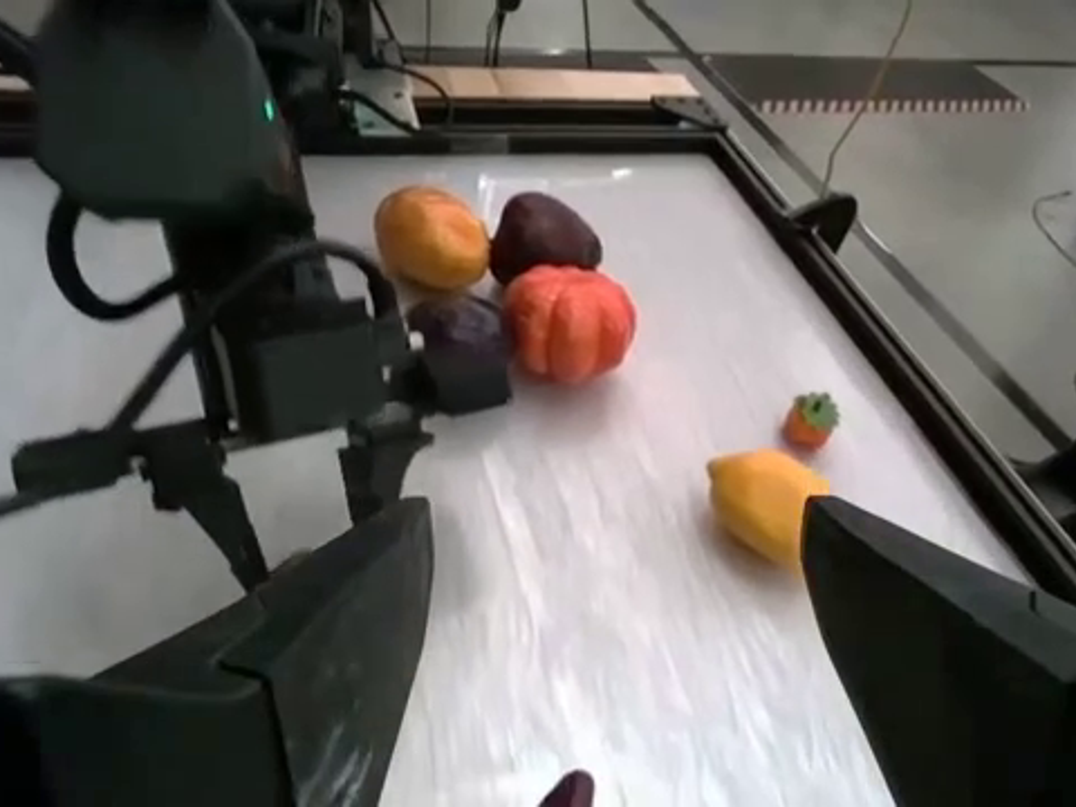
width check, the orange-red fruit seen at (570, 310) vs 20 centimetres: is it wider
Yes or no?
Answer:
No.
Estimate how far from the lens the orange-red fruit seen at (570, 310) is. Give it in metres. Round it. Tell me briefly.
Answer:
From the lens, the orange-red fruit seen at (570, 310) is about 0.43 metres away.
